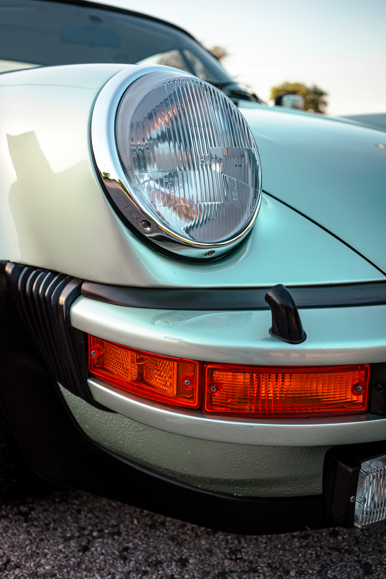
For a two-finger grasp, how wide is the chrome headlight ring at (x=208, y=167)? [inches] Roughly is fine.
8
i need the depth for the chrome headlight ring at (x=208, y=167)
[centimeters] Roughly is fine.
75
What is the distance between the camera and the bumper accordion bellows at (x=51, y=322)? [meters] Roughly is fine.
0.78
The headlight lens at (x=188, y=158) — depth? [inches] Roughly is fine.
29
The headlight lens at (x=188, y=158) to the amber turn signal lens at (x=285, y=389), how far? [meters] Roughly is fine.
0.25
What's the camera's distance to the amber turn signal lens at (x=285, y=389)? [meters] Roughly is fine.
0.72
